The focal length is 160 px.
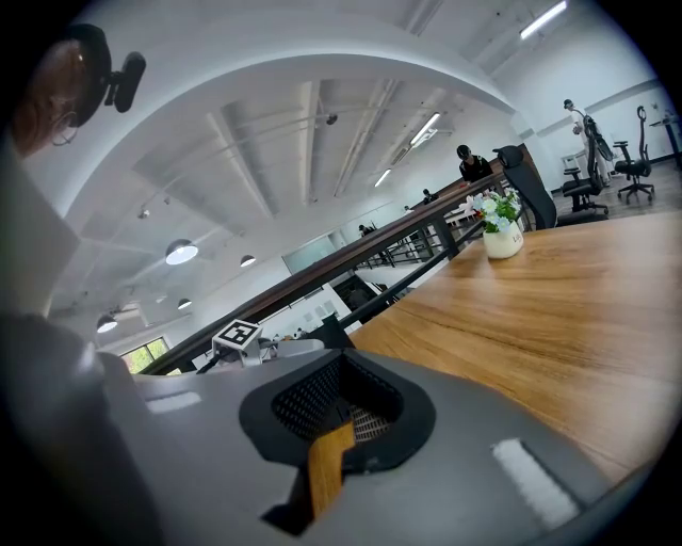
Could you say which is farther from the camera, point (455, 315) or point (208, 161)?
point (208, 161)

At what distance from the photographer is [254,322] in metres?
0.488

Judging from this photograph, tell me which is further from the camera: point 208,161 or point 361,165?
point 361,165

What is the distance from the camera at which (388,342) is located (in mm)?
333

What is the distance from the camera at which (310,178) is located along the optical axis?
14.195ft

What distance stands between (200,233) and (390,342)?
17.072 ft

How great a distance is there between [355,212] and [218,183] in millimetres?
4541

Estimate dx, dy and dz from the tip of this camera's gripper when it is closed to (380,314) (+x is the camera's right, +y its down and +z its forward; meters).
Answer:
(0.122, 0.082, 0.375)

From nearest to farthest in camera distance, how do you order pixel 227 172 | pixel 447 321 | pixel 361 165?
pixel 447 321
pixel 227 172
pixel 361 165

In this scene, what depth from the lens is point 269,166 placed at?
3124 millimetres

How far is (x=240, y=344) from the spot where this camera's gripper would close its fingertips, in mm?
182

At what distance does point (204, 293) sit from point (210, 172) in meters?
3.941

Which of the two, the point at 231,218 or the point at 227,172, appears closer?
the point at 227,172

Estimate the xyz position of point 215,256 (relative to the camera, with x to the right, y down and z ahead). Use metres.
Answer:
(-4.270, -0.458, 4.550)

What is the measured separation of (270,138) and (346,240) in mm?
4001

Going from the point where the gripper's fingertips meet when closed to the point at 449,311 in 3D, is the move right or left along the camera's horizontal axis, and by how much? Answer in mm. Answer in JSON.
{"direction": "right", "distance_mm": 235}

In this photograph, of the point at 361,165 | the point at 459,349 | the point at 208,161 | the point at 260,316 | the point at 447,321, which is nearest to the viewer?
the point at 459,349

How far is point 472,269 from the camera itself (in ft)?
1.315

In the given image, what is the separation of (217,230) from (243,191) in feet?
4.993

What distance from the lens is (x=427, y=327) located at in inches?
11.96

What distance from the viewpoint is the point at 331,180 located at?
16.217 feet

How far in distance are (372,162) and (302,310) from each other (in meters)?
5.580

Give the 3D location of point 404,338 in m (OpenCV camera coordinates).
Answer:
(0.129, 0.145, 0.316)

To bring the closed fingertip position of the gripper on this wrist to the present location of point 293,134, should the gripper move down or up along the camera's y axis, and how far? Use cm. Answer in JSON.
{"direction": "up", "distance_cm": 275.1}

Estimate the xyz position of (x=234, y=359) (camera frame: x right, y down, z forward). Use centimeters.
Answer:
(-17.1, 14.1, 20.6)

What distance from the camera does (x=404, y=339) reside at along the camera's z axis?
312 millimetres

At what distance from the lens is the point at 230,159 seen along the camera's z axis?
232.1 cm
